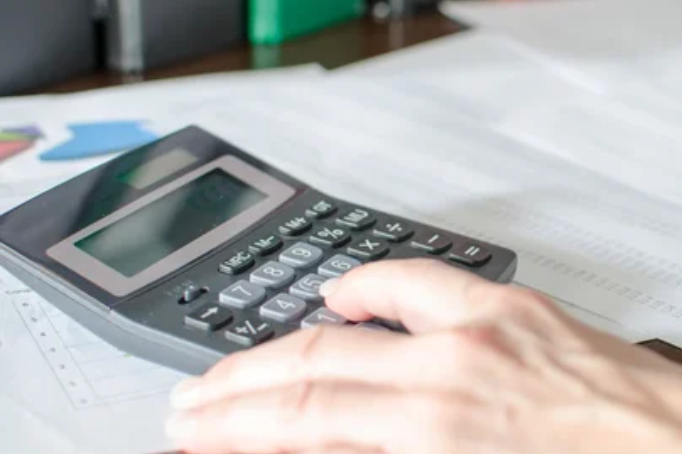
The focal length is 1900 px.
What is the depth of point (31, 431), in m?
0.64
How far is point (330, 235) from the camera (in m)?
0.74
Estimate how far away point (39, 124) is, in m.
0.87
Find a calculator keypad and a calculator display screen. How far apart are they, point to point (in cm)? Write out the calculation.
Calculator keypad: at (301, 270), depth ≈ 71.8 cm
Calculator display screen: at (169, 221), depth ≈ 73.4 cm
Offset across the image ≈ 5.5 cm
Depth offset = 73.4 − 71.8 = 1.6 cm
Distance = √(offset across the image² + depth offset²) = √(5.5² + 1.6²) = 5.7 cm
